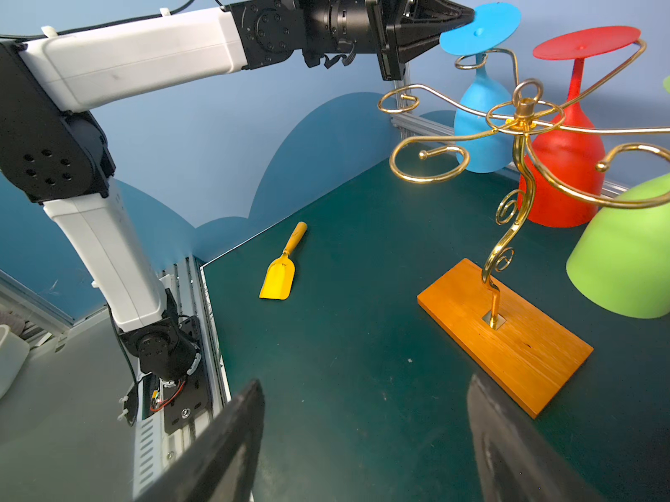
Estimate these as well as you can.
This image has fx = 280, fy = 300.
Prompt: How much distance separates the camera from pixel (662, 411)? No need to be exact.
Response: About 12 inches.

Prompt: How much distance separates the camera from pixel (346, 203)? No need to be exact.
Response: About 31 inches.

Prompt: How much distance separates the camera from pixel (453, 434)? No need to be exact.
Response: About 14 inches.

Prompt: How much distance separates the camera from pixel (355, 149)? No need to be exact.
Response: About 34 inches.

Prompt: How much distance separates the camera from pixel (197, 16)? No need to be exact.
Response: About 12 inches.

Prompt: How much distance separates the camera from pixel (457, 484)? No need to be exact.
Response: About 13 inches.

